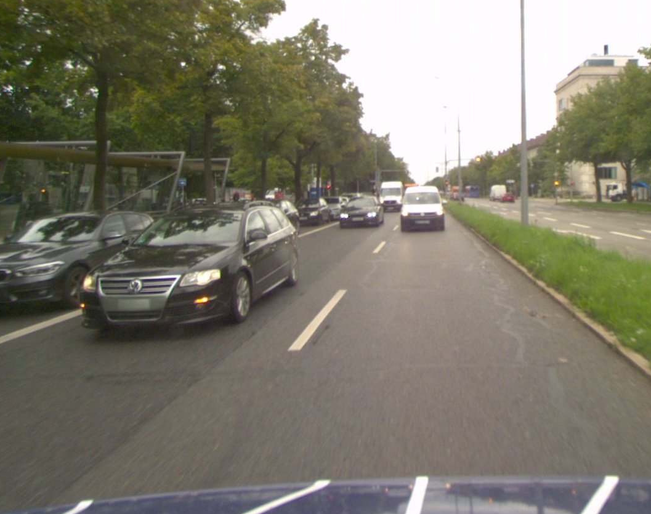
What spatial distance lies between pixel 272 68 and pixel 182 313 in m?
17.7

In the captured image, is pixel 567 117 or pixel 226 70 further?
pixel 567 117

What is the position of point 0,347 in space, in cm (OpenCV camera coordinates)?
(-375, 103, 767)

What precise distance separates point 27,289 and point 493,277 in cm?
731

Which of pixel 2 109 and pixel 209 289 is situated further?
pixel 2 109

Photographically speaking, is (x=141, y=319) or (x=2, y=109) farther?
(x=2, y=109)

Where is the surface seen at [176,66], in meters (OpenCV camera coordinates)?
(-3.32, -4.47, 13.48)

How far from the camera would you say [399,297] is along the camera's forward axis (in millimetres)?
8962

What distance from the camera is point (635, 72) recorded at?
38.1 m

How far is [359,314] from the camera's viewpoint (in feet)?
26.1

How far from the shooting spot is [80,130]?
41.7 meters

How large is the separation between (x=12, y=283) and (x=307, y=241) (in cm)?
1244

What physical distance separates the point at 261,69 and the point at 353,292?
1382 centimetres

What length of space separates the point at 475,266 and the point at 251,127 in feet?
49.1

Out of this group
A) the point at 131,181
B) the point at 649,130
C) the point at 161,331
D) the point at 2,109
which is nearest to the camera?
the point at 161,331

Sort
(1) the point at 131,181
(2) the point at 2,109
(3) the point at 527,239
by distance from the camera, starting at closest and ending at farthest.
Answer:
(3) the point at 527,239 < (1) the point at 131,181 < (2) the point at 2,109

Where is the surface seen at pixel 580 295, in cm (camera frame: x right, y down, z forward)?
(332, 52, 686)

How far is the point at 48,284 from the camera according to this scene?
28.4 ft

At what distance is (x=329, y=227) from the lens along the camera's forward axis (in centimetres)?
2802

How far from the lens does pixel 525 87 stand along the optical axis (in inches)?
557

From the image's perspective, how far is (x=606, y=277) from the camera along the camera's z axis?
7.53 meters

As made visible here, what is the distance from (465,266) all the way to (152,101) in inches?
543

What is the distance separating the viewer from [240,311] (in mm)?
7252
